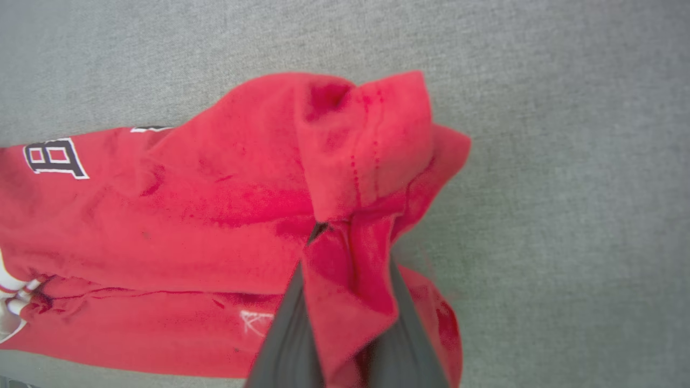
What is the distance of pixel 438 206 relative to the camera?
4.77 inches

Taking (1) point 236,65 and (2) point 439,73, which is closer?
(2) point 439,73

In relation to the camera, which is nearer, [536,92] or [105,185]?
[536,92]

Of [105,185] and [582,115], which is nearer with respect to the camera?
[582,115]

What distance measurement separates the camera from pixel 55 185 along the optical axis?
0.555 feet

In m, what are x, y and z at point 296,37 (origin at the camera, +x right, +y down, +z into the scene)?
(-0.024, -0.080, 0.137)

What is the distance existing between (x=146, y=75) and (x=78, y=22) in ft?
0.31

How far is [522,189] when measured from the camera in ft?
0.37

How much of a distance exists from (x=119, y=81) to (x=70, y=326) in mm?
165

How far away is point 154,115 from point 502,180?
0.628 feet

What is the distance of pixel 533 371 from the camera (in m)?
0.12

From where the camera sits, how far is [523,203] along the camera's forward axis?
0.373 ft

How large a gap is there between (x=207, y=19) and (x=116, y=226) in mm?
132

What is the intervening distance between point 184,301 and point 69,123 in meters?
0.15

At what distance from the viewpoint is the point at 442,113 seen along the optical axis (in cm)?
12.1

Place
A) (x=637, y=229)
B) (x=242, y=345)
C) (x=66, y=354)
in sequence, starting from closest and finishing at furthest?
(x=637, y=229)
(x=242, y=345)
(x=66, y=354)

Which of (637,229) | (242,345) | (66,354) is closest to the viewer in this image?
(637,229)

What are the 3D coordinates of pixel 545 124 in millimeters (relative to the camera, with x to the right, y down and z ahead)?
(88, -29, 112)

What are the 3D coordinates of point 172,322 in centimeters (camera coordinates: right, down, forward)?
(-9.6, 7.4, 14.6)

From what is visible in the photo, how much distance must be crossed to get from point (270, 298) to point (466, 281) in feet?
0.31

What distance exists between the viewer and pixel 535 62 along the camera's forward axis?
0.372 ft

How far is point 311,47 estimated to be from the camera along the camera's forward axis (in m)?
0.14

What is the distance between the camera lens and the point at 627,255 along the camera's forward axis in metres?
0.10
